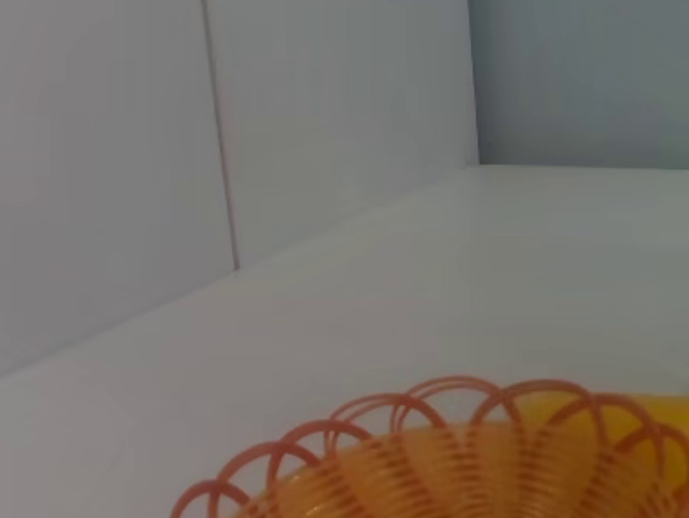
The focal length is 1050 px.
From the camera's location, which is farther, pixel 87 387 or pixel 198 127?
pixel 198 127

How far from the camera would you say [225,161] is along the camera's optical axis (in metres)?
0.71

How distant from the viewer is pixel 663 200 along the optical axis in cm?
83.3

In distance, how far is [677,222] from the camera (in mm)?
769

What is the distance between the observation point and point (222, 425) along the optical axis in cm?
50.2

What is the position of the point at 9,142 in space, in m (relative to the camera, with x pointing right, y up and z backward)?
(-0.183, 0.064, -0.565)

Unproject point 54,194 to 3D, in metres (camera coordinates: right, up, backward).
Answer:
(-0.166, 0.037, -0.594)

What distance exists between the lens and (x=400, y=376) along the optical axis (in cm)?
54.2

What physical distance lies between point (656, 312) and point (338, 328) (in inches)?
6.88

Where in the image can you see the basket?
(445,492)

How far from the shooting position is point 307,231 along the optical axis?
0.80 m

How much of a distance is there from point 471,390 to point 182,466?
14.3cm

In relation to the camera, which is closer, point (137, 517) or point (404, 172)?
point (137, 517)

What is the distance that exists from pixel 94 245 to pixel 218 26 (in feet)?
0.58

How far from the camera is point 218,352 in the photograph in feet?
1.96

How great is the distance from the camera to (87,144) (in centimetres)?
61.2

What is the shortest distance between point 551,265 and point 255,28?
0.26 meters

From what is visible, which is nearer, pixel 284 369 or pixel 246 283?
pixel 284 369
